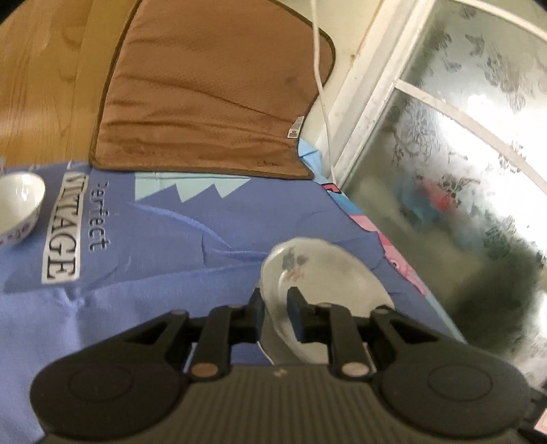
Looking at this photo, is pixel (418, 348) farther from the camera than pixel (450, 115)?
No.
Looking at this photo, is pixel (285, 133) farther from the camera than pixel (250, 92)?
Yes.
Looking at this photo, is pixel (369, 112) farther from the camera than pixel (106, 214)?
Yes.
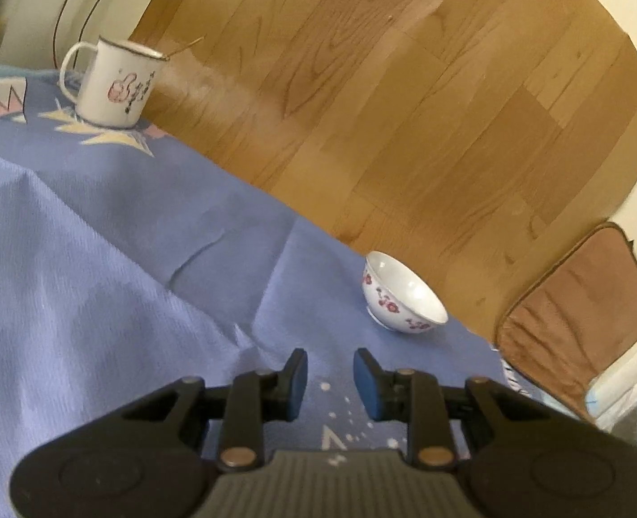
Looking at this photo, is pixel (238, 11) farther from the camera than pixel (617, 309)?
No.
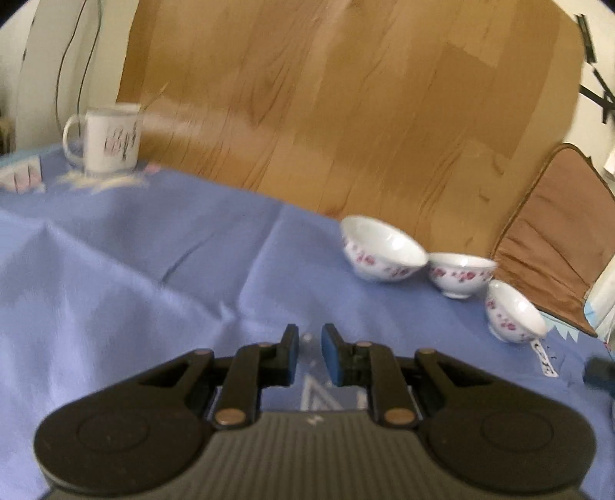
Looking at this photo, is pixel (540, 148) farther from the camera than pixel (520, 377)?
Yes.
